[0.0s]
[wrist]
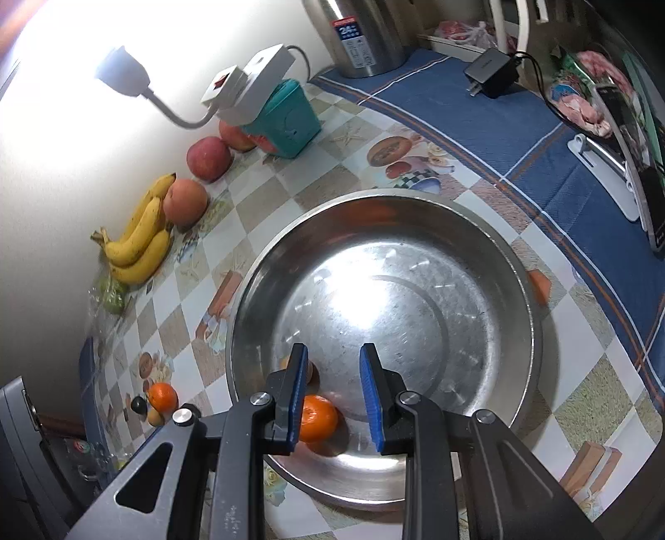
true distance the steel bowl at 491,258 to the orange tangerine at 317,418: 6.3 inches.
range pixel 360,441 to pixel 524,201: 9.4 inches.
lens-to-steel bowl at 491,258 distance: 5.8 inches.
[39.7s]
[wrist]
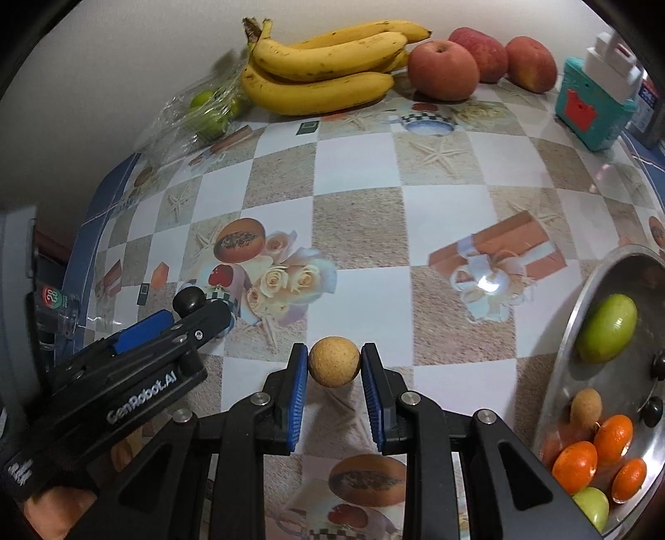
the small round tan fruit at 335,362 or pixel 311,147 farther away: Pixel 311,147.
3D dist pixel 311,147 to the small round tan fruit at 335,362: 7.3 inches.
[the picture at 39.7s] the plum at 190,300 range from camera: 6.8 inches.
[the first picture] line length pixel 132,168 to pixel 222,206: 9.2 inches.
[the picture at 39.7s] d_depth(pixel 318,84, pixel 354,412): 2.2 inches.
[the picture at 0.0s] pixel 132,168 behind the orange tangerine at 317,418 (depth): 6.5 inches.
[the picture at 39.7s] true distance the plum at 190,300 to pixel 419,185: 7.5 inches.
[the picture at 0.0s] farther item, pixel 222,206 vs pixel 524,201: Pixel 222,206.
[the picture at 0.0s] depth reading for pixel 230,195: 12.7 inches.
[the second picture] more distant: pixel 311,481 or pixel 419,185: Pixel 419,185.
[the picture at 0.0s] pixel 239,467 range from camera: 1.9 inches.
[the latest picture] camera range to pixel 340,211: 7.0 inches.
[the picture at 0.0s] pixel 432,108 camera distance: 9.3 inches.
